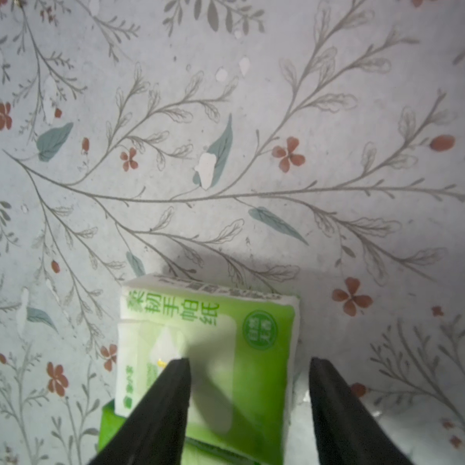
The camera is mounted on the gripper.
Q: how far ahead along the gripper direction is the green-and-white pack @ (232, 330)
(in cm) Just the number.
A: 0.6
